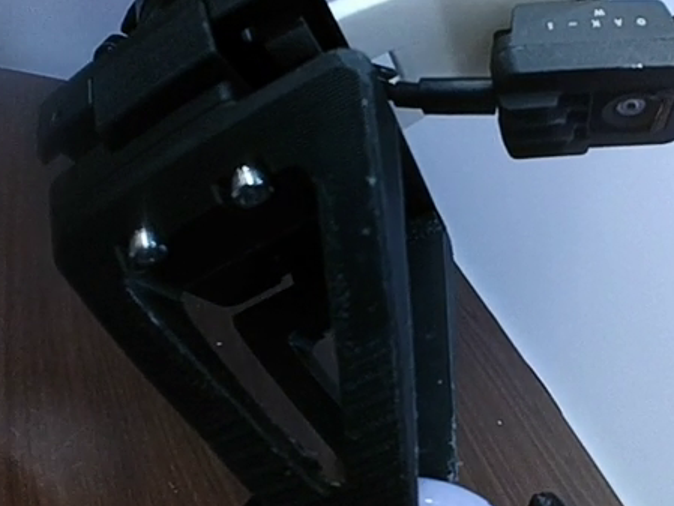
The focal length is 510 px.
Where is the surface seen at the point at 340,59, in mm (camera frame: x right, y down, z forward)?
(0, -29, 72)

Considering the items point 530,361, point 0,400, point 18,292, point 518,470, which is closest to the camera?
point 0,400

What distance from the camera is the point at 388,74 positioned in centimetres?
11.5

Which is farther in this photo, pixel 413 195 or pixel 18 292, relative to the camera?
pixel 18 292

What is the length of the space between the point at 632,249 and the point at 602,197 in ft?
0.266

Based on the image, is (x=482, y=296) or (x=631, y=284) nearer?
(x=631, y=284)

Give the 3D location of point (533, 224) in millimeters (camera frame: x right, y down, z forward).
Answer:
(271, -40, 666)

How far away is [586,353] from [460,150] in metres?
0.365

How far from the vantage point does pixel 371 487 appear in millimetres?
71

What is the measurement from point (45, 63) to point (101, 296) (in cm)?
59.3

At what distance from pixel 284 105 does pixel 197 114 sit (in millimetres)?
16

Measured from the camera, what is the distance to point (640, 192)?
21.76 inches

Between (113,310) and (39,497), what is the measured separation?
234 mm

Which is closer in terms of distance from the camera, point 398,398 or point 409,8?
point 398,398

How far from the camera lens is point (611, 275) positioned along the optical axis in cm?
57.5

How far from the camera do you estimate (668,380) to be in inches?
19.87

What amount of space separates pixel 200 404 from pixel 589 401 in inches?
24.75

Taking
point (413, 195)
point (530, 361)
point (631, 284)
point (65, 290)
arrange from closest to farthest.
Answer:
point (413, 195) < point (65, 290) < point (631, 284) < point (530, 361)

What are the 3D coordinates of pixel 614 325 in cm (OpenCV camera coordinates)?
(34.5, 9.2, 56.7)

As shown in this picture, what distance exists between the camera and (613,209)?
22.82 inches

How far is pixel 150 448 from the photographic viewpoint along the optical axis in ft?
0.967

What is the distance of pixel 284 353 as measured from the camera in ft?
0.409

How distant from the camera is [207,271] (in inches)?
3.62
